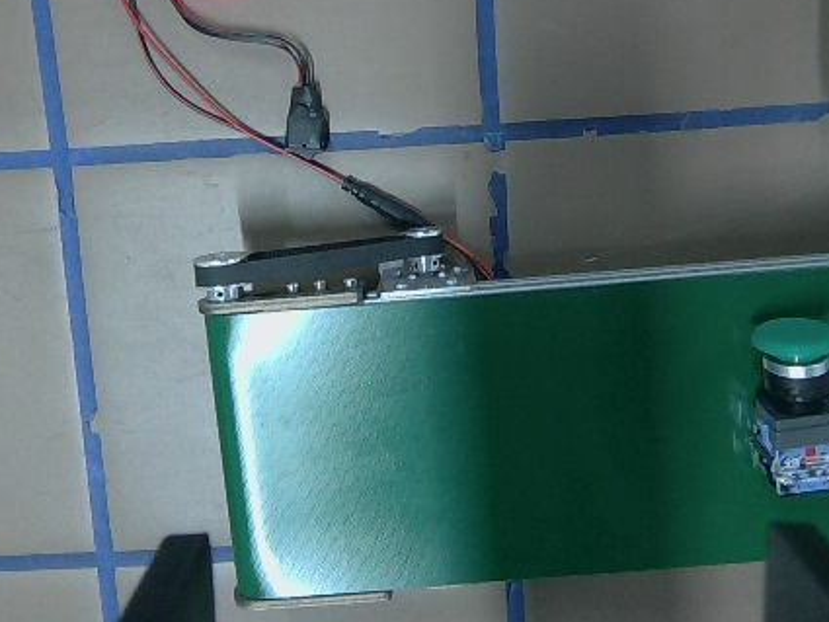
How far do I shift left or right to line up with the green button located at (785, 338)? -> right by 6.4 inches
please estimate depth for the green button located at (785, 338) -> 16.8 inches
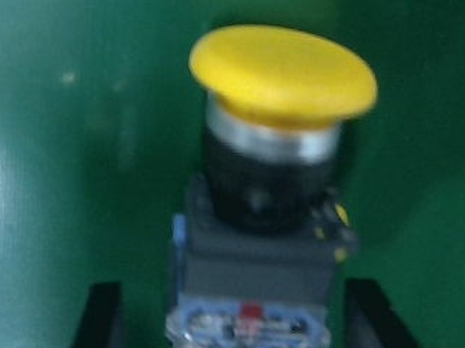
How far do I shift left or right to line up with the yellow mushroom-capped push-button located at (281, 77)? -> right by 0.3 inches
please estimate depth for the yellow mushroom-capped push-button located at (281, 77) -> 5.3 inches
